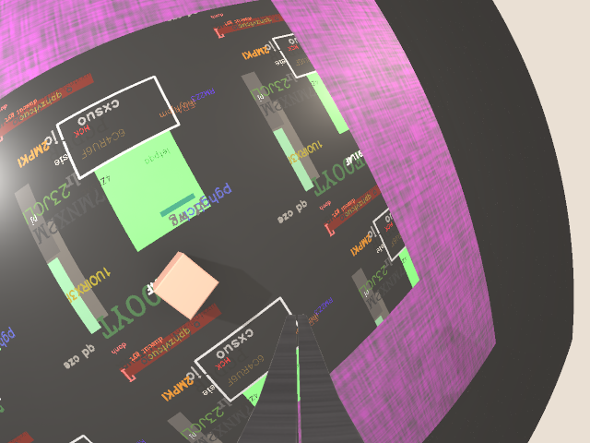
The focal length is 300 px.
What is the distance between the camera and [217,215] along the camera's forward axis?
0.255m

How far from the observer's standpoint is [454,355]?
41.0 cm

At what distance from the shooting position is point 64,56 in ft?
0.623

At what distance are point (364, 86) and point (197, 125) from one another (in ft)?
0.727

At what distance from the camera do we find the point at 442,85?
1499 mm

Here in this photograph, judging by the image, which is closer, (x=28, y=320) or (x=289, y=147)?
(x=28, y=320)

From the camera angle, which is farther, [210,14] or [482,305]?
[482,305]

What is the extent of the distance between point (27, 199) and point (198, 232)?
157mm

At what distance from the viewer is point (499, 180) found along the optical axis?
5.744 ft

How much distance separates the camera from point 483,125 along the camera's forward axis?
5.610 feet

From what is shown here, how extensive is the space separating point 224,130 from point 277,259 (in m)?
0.131

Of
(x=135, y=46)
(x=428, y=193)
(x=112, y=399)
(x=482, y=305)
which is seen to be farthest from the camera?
(x=482, y=305)

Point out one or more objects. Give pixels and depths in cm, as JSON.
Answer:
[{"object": "block", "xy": [184, 285], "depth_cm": 19.7}]

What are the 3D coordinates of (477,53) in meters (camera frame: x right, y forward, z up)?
(1.499, 1.869, 1.386)

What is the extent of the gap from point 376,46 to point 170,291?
40.7cm

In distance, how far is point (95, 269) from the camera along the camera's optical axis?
0.664ft

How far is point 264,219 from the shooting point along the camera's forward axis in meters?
0.275

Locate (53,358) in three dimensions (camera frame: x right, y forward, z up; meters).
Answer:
(-0.203, 0.175, -0.115)
